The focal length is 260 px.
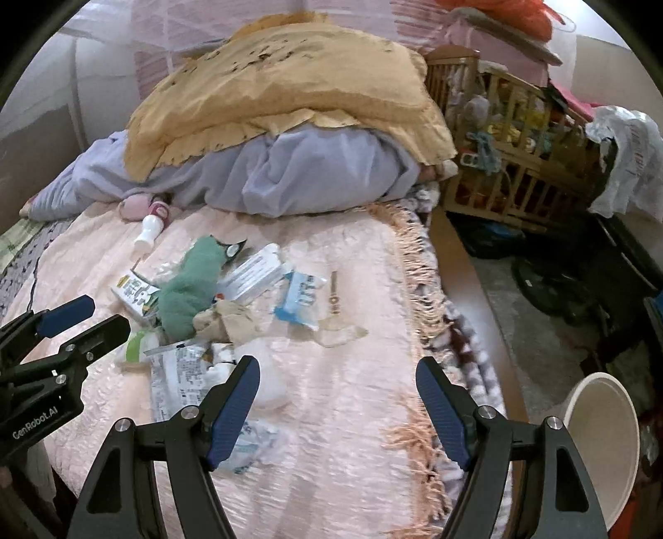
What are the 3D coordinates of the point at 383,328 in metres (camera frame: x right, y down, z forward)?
(0.051, 0.036, 0.258)

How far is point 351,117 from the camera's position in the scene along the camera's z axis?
29.9 centimetres

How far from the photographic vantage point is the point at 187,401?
18.5 centimetres

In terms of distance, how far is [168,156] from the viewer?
381 millimetres

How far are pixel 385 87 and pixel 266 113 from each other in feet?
0.619

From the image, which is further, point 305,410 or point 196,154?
point 196,154

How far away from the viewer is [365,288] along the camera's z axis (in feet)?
0.966

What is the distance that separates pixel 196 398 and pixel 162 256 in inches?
11.14

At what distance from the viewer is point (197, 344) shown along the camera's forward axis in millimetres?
244

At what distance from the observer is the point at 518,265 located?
0.969 m

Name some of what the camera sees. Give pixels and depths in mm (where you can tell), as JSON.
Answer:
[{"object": "white bucket", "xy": [600, 447]}, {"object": "wooden crib", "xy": [509, 165], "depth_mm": 711}]

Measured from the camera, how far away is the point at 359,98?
0.945 feet

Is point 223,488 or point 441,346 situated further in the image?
point 441,346

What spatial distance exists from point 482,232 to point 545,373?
63.4cm

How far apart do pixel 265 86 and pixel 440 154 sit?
0.290m

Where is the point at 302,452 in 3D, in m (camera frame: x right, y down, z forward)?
(-0.025, 0.128, 0.177)

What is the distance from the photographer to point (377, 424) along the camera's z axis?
19.3 centimetres

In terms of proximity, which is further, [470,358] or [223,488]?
[470,358]
